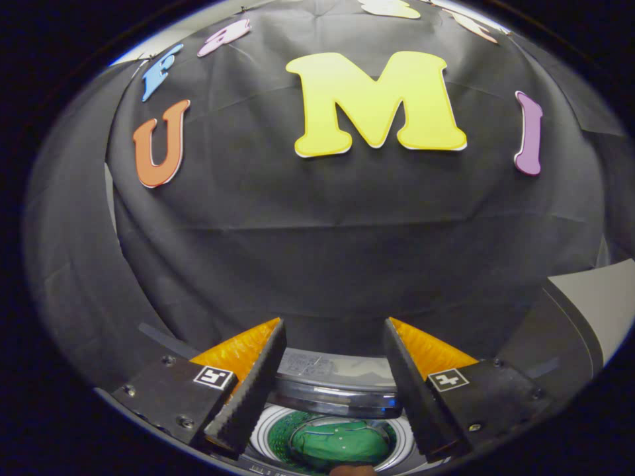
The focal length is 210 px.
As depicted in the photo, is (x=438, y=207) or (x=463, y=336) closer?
(x=438, y=207)

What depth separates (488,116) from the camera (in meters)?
0.269

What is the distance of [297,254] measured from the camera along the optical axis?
51.9 centimetres

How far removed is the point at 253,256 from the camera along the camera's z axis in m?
0.555

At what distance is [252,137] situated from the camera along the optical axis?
430 millimetres

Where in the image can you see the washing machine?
[335, 387]

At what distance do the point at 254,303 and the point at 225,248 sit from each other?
8.69 inches

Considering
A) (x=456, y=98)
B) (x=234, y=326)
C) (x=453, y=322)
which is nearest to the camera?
(x=456, y=98)

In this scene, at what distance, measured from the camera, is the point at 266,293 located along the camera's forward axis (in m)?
0.598

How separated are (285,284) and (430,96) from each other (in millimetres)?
641

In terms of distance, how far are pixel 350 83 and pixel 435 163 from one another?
271 mm

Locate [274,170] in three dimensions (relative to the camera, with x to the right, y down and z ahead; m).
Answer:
(-0.099, -0.173, 0.451)

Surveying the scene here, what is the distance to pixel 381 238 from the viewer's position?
45.4 centimetres

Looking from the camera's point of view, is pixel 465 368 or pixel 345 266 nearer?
pixel 465 368

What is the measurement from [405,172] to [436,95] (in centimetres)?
22.6

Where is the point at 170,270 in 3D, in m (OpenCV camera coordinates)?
(-0.579, 0.138, 0.672)

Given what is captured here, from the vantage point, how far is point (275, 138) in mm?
421

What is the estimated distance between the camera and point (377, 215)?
17.20 inches
